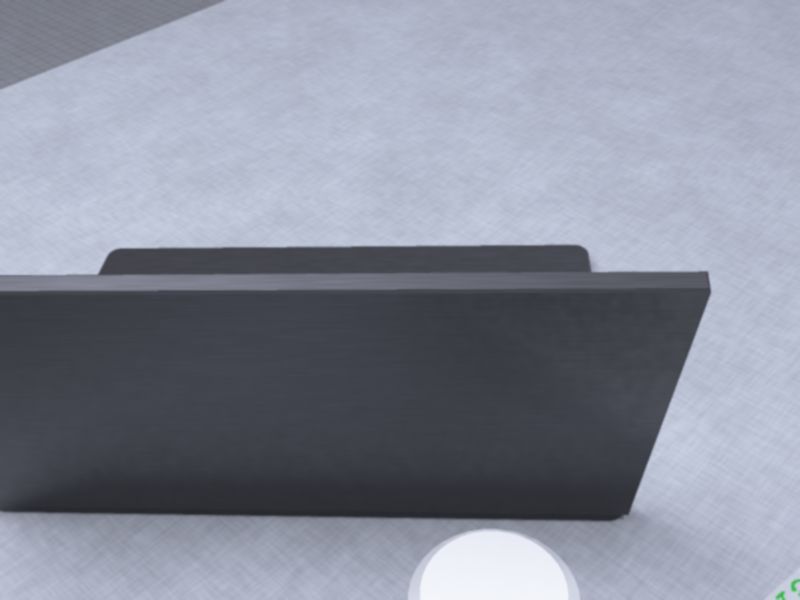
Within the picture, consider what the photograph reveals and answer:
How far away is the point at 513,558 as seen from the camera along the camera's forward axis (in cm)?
30.4

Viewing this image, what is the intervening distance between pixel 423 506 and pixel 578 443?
0.102m

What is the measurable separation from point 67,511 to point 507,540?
28.0 centimetres

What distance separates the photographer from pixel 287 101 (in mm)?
848

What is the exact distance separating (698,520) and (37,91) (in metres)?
0.702

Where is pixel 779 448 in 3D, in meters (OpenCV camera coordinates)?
(0.200, 0.078, 0.509)

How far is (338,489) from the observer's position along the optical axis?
1.501 feet

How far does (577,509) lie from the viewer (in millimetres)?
467

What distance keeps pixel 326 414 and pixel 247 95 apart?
535 mm

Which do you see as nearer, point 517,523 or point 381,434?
point 381,434

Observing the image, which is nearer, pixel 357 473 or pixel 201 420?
pixel 201 420

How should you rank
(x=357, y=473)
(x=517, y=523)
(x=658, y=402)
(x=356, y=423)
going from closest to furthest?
(x=658, y=402)
(x=356, y=423)
(x=357, y=473)
(x=517, y=523)

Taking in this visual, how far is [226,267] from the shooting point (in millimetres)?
640

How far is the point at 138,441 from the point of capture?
16.50 inches

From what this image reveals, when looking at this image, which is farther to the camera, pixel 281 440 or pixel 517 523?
pixel 517 523

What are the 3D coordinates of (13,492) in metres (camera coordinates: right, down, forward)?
(-0.191, 0.095, 0.478)

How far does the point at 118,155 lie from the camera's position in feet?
2.589

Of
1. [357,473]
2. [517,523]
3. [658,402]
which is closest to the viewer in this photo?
[658,402]

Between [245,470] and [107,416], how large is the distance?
0.073m

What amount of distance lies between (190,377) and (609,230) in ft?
1.268

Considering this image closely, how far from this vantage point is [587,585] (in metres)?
0.450

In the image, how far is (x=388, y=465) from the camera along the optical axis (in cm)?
43.1

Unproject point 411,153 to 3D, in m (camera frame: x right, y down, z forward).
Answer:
(0.009, -0.116, 0.767)
